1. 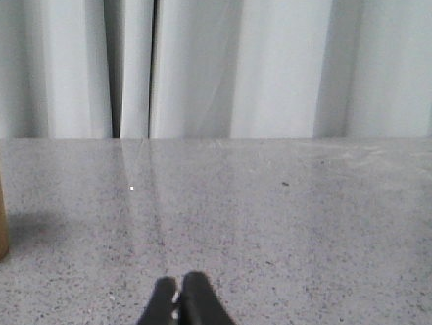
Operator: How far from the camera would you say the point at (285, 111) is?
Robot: Close to 0.711 meters.
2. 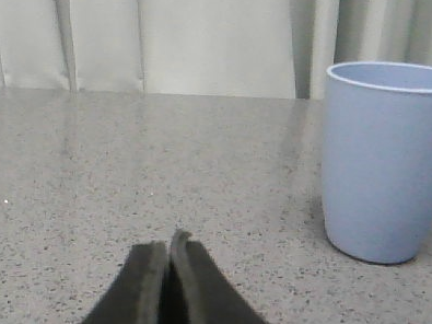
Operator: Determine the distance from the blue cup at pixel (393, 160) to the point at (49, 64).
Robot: I'd say 0.502 meters.
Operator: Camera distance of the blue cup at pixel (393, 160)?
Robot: Maybe 0.291 meters.
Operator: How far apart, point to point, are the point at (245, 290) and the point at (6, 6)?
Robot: Looks like 0.511 meters.
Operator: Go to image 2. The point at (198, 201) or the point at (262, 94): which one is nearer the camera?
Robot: I'd say the point at (198, 201).
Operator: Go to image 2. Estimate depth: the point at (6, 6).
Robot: Looks like 0.638 meters.
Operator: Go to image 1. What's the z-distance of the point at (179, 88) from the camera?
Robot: Roughly 0.675 meters from the viewpoint.
